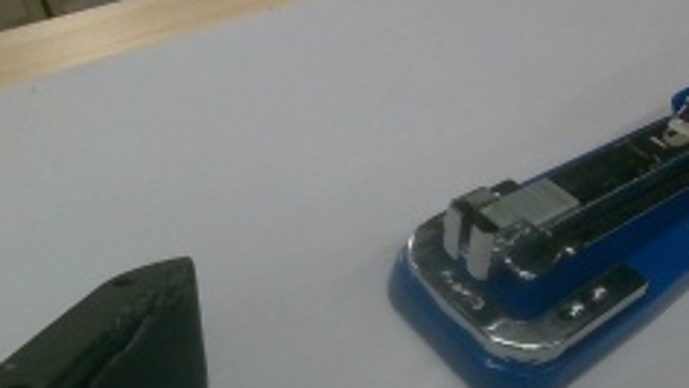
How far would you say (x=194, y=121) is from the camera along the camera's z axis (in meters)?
0.25

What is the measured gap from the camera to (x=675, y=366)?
153mm

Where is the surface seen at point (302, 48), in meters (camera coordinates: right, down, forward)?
(-0.017, -0.063, 0.287)

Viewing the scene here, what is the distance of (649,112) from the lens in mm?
240

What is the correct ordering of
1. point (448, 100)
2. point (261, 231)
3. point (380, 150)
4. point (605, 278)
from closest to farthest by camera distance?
point (605, 278), point (261, 231), point (380, 150), point (448, 100)

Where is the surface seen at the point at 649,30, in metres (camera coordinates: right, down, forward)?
(0.144, -0.077, 0.290)

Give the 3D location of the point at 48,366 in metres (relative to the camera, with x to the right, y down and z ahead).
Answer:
(-0.030, 0.018, 0.068)

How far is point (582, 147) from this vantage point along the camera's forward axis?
225mm

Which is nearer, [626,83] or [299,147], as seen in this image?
[299,147]

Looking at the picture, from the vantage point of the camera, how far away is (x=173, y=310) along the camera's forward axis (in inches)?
3.30

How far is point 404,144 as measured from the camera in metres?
0.23

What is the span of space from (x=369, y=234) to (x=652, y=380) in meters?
0.09

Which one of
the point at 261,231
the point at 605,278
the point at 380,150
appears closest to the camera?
the point at 605,278

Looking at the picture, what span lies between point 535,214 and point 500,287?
2.0 centimetres

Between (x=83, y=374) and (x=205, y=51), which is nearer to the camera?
(x=83, y=374)

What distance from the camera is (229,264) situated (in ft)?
0.62

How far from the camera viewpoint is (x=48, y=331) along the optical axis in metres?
0.07

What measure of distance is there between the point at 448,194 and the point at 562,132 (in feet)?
0.19

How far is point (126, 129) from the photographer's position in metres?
0.24

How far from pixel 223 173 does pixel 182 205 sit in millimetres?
19

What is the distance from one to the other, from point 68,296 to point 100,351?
0.407 feet

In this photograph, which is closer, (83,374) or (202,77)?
(83,374)

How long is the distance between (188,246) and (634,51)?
0.21 m
